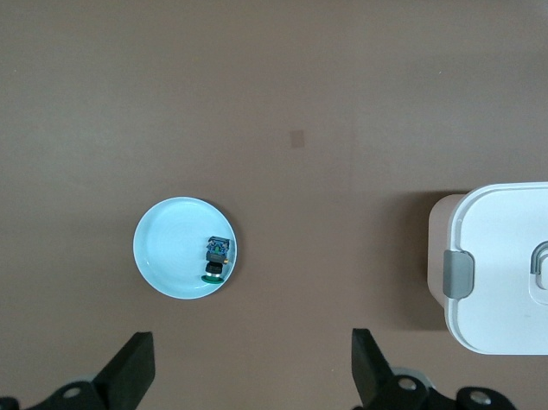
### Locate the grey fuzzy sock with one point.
No grey fuzzy sock visible

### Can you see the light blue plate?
Yep

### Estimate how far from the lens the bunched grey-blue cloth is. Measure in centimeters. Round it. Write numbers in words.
Can't see any bunched grey-blue cloth

